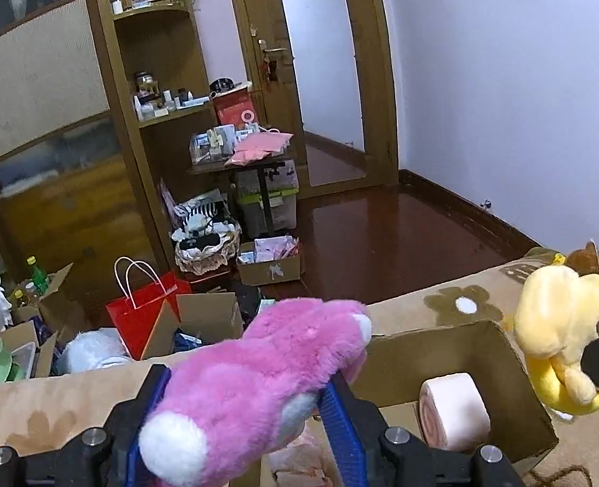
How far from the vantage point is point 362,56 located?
5.842 ft

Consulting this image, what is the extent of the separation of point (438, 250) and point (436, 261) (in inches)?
4.01

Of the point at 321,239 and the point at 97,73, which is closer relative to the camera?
the point at 97,73

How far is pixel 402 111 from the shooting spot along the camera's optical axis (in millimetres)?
2024

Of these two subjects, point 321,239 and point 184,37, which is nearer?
point 184,37

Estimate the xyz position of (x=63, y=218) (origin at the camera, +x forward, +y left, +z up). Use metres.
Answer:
(1.122, 0.959, 0.134)

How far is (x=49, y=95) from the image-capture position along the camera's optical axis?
84.9 centimetres

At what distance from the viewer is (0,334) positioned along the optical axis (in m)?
0.638

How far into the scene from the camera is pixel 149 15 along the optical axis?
0.933 metres

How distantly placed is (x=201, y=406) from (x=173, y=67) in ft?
4.785

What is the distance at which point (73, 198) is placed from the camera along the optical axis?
43.78 inches

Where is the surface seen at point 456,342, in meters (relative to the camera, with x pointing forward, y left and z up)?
(0.282, -0.153, -0.087)

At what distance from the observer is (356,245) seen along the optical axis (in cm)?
157.6

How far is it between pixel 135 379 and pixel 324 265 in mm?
1108

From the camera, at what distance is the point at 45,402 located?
32.9 cm

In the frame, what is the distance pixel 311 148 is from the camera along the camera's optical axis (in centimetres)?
199.3

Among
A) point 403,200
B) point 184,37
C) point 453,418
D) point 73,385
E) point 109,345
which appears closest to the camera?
point 453,418

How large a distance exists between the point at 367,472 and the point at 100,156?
1.358 m

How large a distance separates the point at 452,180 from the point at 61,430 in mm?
2014

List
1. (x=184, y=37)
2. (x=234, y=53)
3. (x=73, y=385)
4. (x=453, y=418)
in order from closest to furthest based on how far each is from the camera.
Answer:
(x=453, y=418) → (x=73, y=385) → (x=184, y=37) → (x=234, y=53)

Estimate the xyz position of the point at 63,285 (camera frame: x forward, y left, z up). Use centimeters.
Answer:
(94.9, 82.2, -12.7)

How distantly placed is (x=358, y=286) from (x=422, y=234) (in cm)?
57.8

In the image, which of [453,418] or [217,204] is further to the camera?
[217,204]
